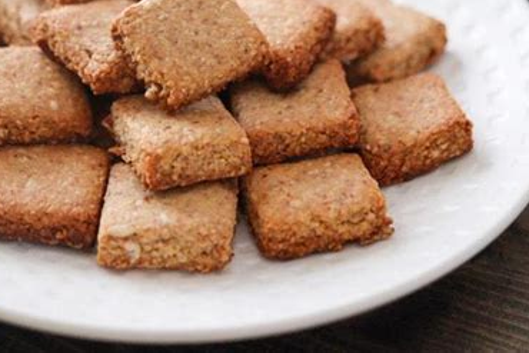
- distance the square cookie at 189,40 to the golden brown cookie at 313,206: 5.2 cm
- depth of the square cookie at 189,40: 42.4 cm
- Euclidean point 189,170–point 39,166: 3.9 cm
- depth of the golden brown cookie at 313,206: 40.8 cm
